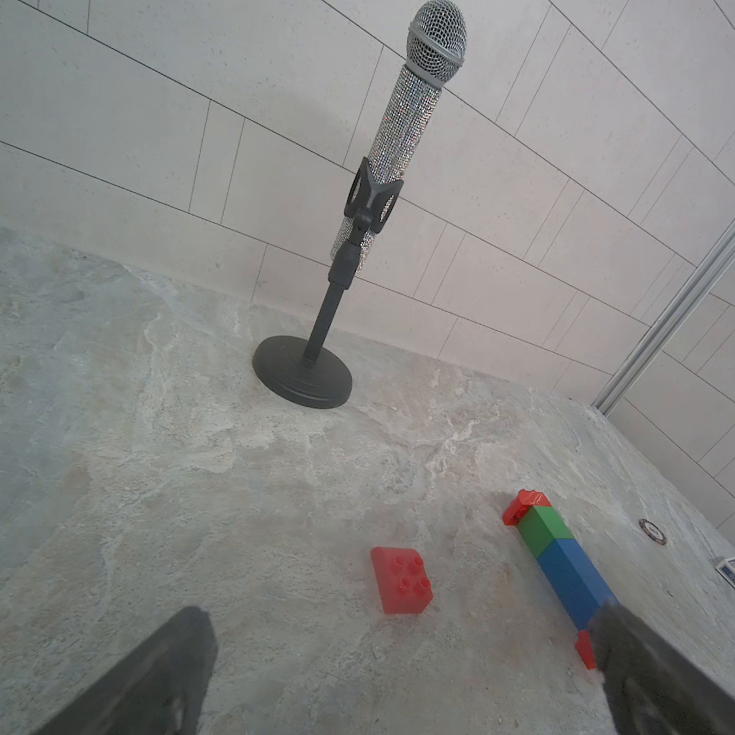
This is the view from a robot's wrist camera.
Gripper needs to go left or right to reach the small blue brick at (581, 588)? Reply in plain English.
The side of the gripper that the small blue brick at (581, 588) is on is the right.
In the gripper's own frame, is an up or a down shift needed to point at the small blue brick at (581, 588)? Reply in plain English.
In the gripper frame, pointing straight at the small blue brick at (581, 588) requires the gripper to move down.
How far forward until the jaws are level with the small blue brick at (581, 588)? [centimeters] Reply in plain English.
For the fingertips to be even with the small blue brick at (581, 588), the arm must advance 18.4 cm.
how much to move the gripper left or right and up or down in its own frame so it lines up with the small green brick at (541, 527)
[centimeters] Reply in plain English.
To center the small green brick at (541, 527) on the tool axis, the gripper moves 13.2 cm right and 21.5 cm down.
